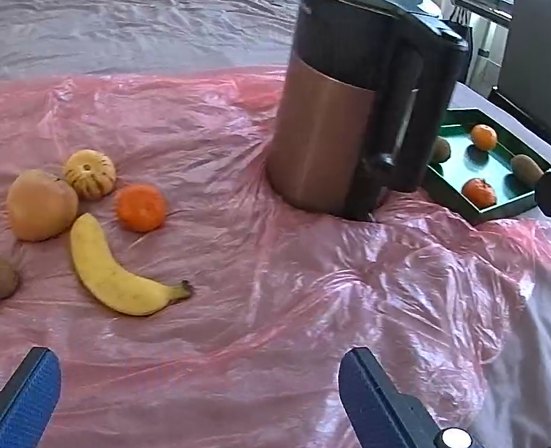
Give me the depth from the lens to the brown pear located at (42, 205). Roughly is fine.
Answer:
around 33 cm
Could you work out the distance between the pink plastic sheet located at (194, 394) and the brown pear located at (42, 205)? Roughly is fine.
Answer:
around 22 cm
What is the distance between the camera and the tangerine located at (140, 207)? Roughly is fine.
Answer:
around 36 cm
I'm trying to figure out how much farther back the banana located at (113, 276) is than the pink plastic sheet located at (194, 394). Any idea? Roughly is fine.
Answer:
around 5 cm
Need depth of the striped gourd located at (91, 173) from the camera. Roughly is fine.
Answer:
around 38 cm
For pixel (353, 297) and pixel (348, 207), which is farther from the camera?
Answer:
pixel (348, 207)
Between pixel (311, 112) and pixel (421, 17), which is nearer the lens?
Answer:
pixel (421, 17)
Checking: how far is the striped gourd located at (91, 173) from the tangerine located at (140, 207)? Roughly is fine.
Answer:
around 7 cm
